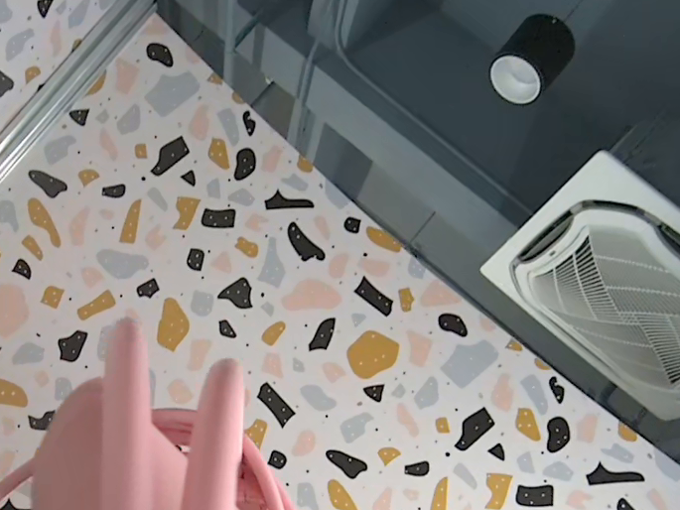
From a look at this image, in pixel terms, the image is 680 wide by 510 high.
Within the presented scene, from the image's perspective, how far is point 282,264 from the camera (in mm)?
870

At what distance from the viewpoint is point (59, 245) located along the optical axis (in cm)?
80.4

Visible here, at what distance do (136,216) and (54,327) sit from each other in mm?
169

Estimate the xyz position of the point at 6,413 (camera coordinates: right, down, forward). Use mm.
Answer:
(-399, 171, 725)

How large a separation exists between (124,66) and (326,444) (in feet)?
1.71

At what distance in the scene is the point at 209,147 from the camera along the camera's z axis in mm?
894

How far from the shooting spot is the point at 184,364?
2.623 ft

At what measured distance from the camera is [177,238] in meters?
0.85

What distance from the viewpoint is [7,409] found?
727 mm

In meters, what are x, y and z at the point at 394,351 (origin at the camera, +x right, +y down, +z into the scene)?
(0.061, 0.116, 0.865)

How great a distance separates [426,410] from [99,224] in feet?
1.51

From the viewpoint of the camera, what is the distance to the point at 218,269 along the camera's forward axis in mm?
848

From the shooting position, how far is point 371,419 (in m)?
0.83

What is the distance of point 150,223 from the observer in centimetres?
84.4

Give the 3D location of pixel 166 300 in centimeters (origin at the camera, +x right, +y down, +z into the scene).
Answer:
(-21.8, 5.1, 81.9)
